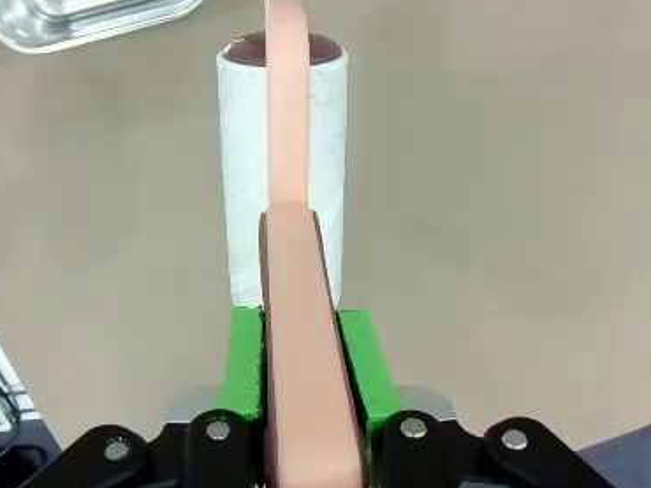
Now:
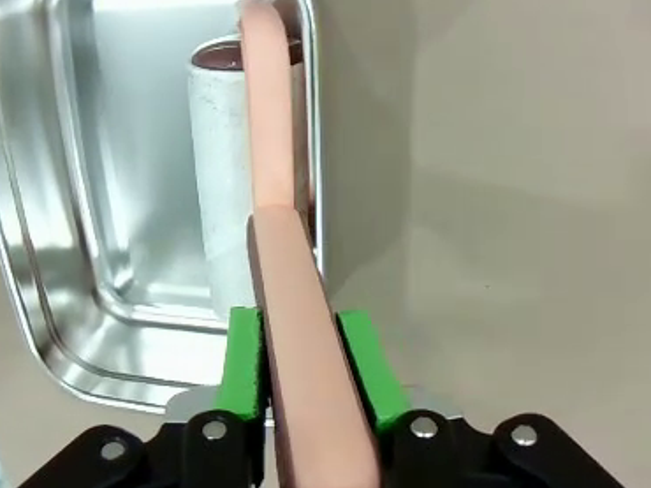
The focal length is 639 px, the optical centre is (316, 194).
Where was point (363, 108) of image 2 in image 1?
out of view
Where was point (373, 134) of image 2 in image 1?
out of view
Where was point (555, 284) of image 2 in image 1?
out of view
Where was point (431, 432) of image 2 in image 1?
on the gripper
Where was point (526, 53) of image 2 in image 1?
out of view
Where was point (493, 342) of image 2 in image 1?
out of view
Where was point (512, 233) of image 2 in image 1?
out of view
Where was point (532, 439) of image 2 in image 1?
on the gripper
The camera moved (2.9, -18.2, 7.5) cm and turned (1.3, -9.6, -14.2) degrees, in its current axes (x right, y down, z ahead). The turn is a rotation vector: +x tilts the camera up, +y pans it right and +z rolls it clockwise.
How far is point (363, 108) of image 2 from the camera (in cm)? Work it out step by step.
Same point in image 1: out of view, so can't triangulate
Depth by eye ≈ 24.5 cm
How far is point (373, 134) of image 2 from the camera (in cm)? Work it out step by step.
Same point in image 1: out of view, so can't triangulate
Depth by eye ≈ 24.9 cm
